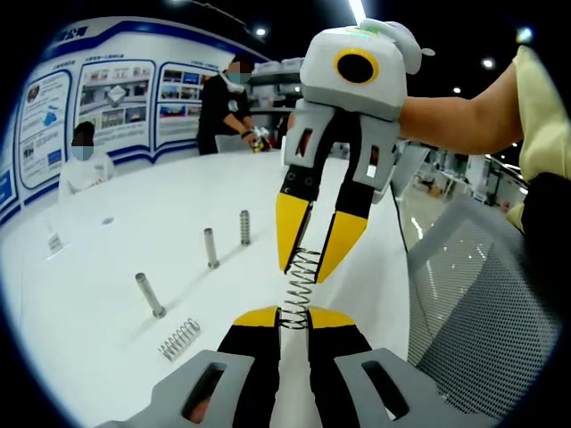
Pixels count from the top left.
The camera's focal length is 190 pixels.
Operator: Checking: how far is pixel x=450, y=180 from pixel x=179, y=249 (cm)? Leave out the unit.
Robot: 562.0
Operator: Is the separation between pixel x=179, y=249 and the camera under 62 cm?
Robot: Yep.
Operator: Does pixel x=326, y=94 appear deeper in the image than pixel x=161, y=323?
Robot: Nope.
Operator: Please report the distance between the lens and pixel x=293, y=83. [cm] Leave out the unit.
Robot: 229.2
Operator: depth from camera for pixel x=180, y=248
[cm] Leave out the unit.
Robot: 27.1
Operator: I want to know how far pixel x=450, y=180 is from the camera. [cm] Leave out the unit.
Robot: 357.1
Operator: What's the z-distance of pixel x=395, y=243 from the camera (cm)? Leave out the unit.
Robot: 35.0
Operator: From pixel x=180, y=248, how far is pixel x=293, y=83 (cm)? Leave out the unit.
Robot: 289.7
